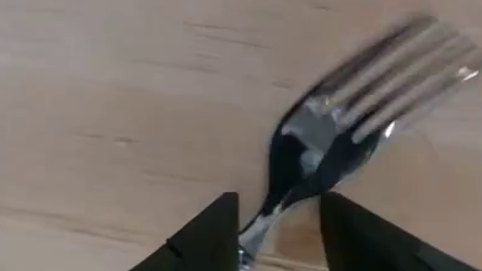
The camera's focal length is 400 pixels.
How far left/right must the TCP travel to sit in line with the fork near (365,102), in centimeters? Right: 1.8 cm.
